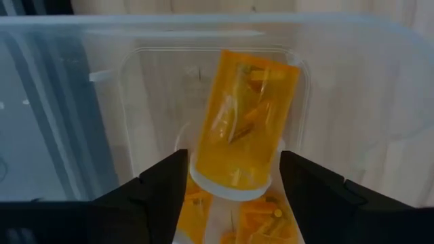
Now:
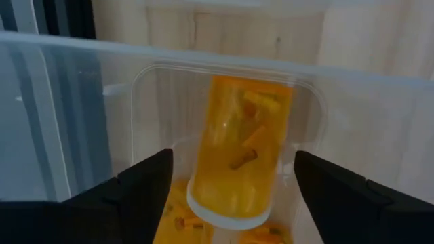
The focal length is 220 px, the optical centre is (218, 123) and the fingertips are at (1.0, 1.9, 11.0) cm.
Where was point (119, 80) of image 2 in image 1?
[105, 66]
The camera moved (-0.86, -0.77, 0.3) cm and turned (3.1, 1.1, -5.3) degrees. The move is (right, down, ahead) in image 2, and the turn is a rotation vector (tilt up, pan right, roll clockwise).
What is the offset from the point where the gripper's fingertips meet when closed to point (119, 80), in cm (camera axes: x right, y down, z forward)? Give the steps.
Match in image 1: (105, 66)
Lens distortion: small, but the shift is too small to rely on once the turn is undone
Depth ≈ 13.0 cm
Right of the camera = (x − centre x) × depth ÷ focal length = (119 − 218) × 13.0 ÷ 220 = -5.8 cm
Down from the camera = (y − centre y) × depth ÷ focal length = (80 − 123) × 13.0 ÷ 220 = -2.5 cm
Offset = (right, down, depth) − fingertips = (-5.8, -2.5, 13.0) − (1.0, 1.9, 11.0) = (-6.8, -4.4, 2.0) cm
Between the fingers? no
